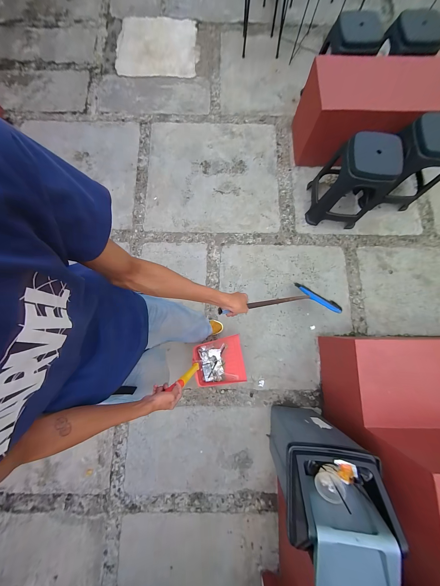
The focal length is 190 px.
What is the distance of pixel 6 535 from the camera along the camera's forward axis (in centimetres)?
104.7

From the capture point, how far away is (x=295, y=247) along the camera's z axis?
1402 mm

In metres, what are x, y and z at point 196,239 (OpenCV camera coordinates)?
(-0.177, -0.398, 1.430)

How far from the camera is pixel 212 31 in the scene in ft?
5.41

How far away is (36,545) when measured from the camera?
3.479 ft

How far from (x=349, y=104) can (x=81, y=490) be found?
9.803 feet

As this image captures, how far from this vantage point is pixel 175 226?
1.44 meters

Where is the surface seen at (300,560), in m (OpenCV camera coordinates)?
(0.416, 1.382, 0.994)

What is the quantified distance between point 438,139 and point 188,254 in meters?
1.53

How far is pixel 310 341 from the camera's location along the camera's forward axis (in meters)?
1.28

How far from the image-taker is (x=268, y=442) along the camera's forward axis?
1.18m

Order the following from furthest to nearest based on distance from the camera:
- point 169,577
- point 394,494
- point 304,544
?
point 169,577 > point 394,494 > point 304,544

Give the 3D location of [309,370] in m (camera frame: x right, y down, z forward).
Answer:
(0.581, 0.503, 1.244)

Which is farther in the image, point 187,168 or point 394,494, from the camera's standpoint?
point 187,168

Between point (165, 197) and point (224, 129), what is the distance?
0.76 m

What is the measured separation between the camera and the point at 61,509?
3.587 ft

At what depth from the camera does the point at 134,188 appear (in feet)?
5.02

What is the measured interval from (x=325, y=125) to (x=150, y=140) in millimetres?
1305

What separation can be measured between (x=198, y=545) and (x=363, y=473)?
1063mm

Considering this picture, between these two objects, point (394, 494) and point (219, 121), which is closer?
point (394, 494)

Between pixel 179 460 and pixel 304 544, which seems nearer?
pixel 304 544

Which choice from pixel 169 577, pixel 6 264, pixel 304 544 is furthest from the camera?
pixel 169 577

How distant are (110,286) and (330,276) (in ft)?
4.56
